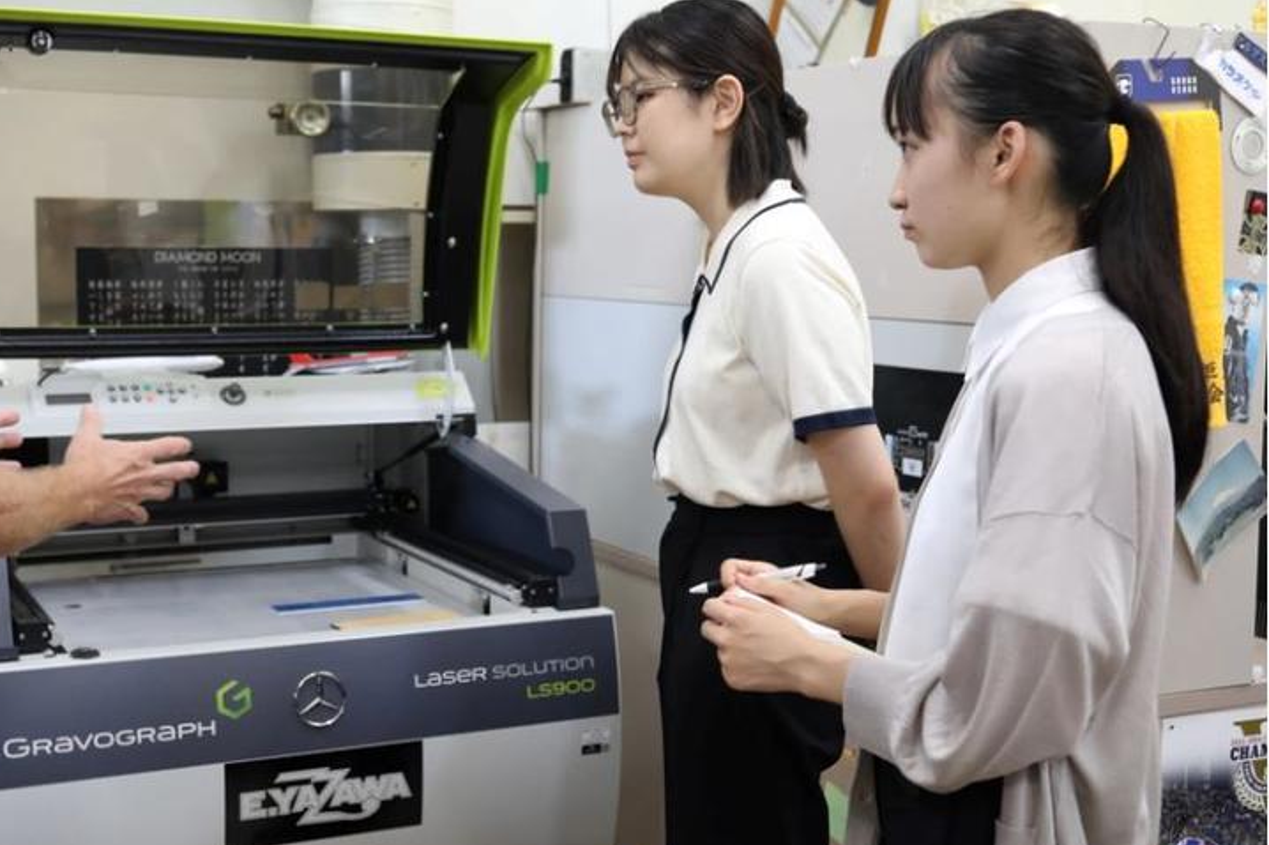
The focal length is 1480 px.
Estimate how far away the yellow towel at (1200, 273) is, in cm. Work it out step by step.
Edge pixels: (1188, 103), (1209, 427)
Physical span: about 40.7 cm
Apparent span = sqrt((1209 - 1188)^2 + (427 - 103)^2) = 325 px
Depth = focal length * physical span / apparent span = 1480 * 40.7 / 325 = 185.3 cm
